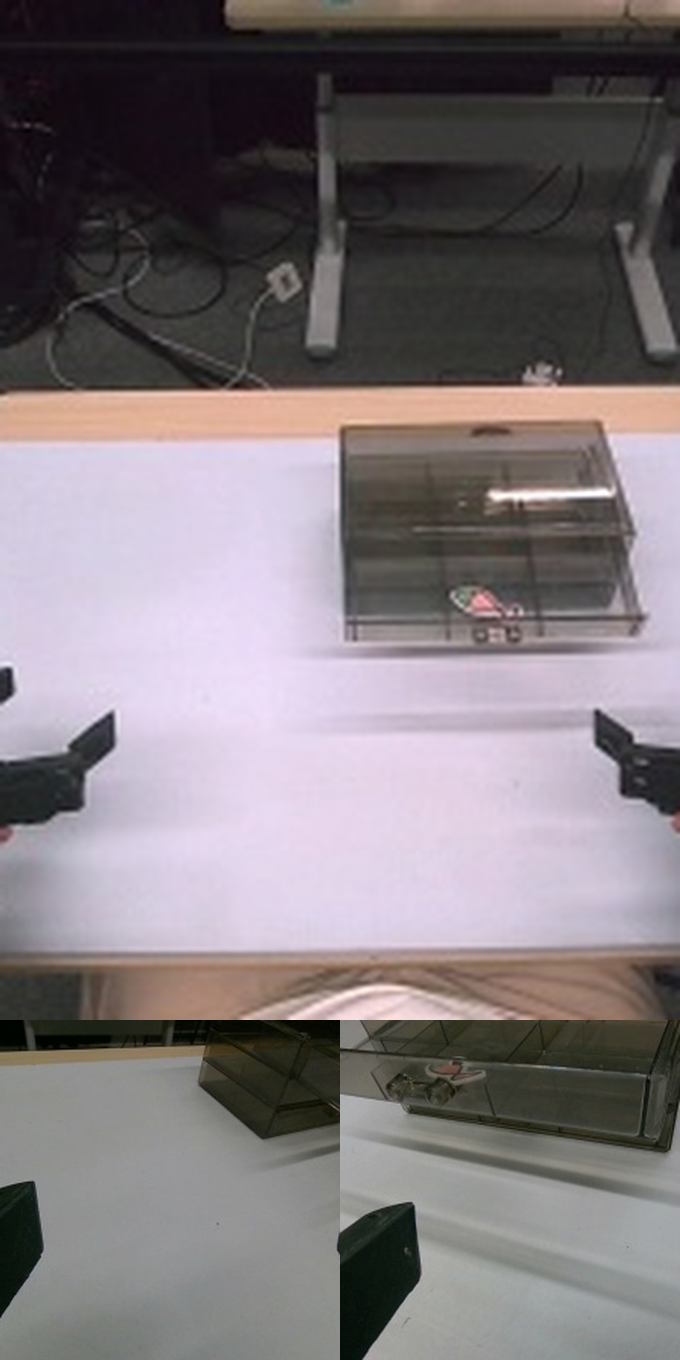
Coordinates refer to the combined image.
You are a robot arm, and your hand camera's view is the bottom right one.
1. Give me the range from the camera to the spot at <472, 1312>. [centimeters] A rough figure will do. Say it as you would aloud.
seventeen centimetres
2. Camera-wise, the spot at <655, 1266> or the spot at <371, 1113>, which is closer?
the spot at <655, 1266>
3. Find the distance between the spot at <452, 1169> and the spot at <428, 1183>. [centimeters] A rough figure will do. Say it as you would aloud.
two centimetres
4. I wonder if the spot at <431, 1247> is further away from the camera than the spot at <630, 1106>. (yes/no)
yes
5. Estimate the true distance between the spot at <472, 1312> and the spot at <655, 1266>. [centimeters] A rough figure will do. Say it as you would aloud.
ten centimetres
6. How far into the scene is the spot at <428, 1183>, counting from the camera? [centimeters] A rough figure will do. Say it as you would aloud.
twenty-five centimetres
